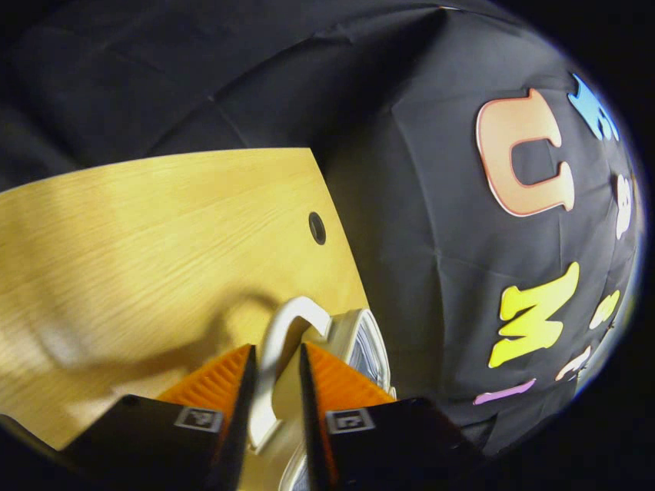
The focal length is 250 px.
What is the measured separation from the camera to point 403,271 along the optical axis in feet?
1.57

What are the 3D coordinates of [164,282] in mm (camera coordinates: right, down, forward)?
(-83, 22, 104)

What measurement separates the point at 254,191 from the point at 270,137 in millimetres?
278

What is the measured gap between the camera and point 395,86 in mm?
331

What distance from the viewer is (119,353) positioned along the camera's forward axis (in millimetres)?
68

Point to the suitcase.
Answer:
(369, 347)

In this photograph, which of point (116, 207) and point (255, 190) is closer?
point (116, 207)

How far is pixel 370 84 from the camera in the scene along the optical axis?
13.31 inches

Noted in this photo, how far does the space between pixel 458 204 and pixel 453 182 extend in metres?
0.05

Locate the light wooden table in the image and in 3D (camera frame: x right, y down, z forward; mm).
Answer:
[104, 232], at (-99, -7, 76)

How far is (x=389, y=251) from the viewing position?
468 millimetres

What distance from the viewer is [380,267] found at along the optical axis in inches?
19.20

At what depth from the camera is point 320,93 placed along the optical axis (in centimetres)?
36.1

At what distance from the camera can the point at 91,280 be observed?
0.07 meters

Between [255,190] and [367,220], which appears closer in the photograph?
[255,190]

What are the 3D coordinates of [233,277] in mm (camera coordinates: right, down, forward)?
(-64, 25, 156)

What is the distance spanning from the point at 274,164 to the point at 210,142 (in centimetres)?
28.1

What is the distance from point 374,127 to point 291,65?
0.20 meters
